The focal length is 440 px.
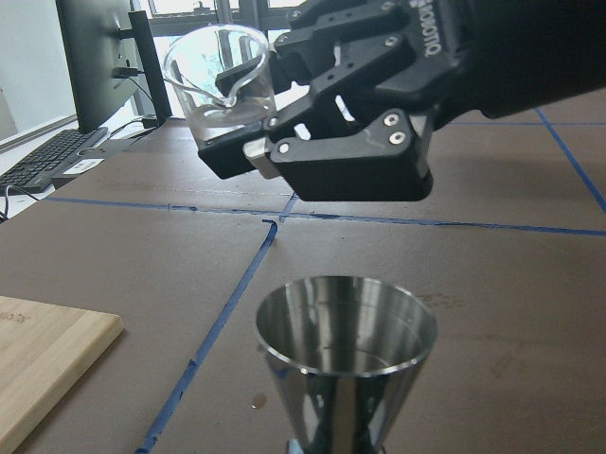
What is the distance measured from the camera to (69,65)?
2.634ft

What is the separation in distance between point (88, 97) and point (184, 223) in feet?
1.490

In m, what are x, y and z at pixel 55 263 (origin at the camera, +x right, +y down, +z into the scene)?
(-0.296, 0.041, 0.525)

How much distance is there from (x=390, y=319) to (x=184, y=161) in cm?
67.3

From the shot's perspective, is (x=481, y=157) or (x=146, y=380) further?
(x=481, y=157)

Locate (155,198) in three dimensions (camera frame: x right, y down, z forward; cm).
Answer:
(-22.3, -4.7, 66.5)

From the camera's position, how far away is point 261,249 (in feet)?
1.708

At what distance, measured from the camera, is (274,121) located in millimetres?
195

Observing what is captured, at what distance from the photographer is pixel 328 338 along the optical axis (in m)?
0.197

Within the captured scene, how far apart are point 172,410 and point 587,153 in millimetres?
703

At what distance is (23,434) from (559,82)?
15.26 inches

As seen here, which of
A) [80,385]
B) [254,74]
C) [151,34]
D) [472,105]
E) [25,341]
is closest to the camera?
[472,105]

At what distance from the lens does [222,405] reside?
1.094 feet

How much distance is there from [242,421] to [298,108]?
0.237 m

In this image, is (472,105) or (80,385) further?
(80,385)

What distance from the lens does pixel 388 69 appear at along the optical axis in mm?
173

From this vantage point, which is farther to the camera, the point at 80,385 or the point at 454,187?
the point at 454,187

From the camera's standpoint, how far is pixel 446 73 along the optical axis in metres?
0.159

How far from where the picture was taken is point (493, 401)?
32.0 cm

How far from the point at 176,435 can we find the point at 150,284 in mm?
199

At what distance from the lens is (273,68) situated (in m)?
0.209

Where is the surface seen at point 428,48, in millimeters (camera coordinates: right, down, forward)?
(48, -69, 168)

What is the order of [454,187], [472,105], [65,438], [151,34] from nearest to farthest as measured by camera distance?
[472,105], [65,438], [454,187], [151,34]
